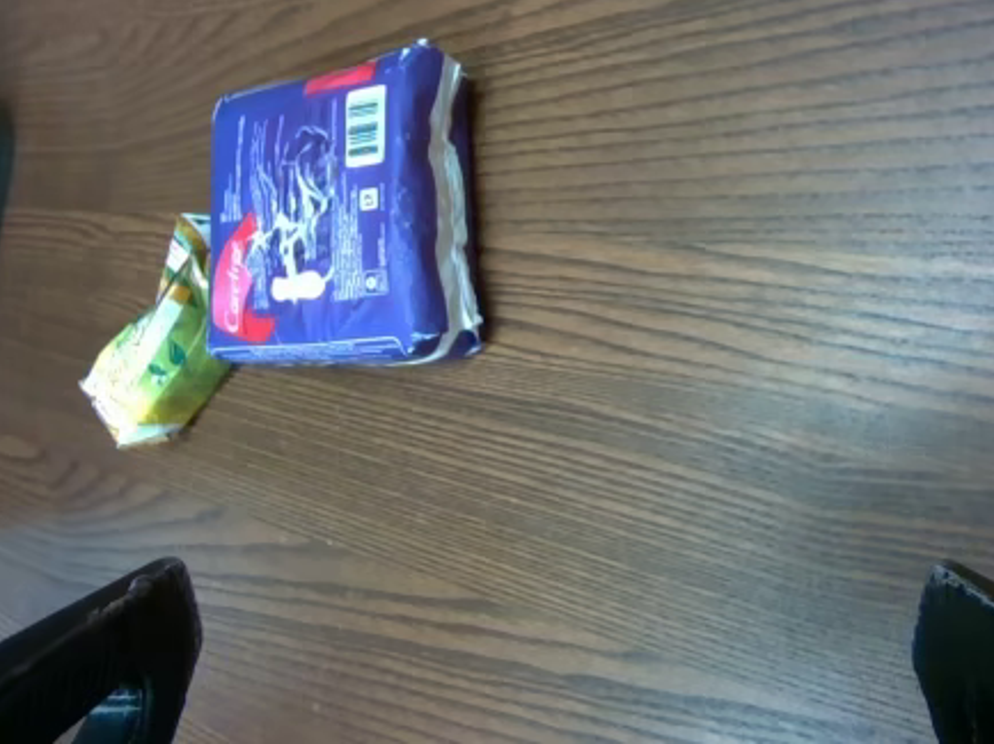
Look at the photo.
To line the gripper up with the purple packet, it should move 0.088m left and 0.012m up.
To be level with the purple packet, the gripper must still advance 0.237m.
The in-plane displacement between the gripper axis and the barcode amounts to 0.077m left and 0.031m up.
Only counting the approach direction, the barcode is forward of the fingertip plane by 0.242m.
